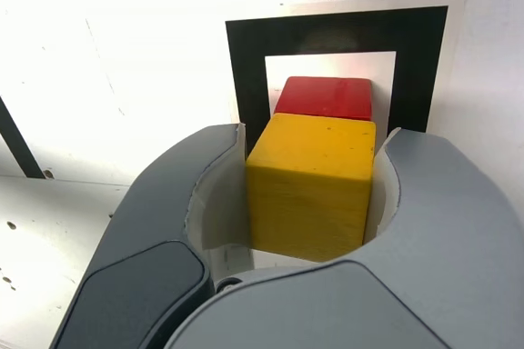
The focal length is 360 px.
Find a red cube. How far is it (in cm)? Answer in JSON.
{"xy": [326, 97], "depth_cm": 15.3}
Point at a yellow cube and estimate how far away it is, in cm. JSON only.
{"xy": [310, 185], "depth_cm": 10.5}
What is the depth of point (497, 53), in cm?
15.0
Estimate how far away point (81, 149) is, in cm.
25.1
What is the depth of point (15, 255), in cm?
37.0
